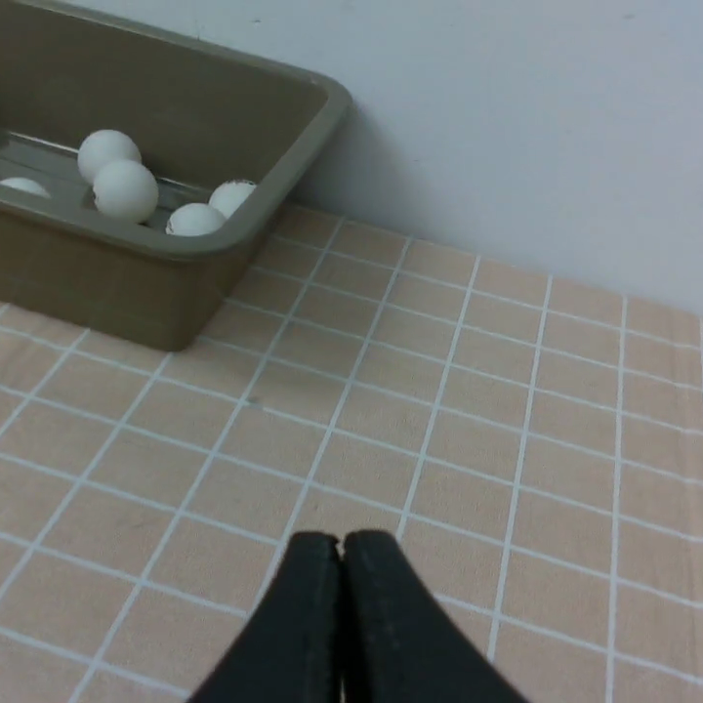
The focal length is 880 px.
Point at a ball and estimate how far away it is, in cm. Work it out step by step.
Pixel: (125, 186)
Edges: (94, 182), (159, 198)
Span in pixels = √((159 - 94)² + (198 - 182)²) = 67 px
Real span ≈ 3.9 cm
Distance from the camera = focal length · real span / span in pixels = 880 · 3.9 / 67 = 51.2 cm
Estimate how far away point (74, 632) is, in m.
0.342
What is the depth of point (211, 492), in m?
0.404
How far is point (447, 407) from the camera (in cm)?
47.0
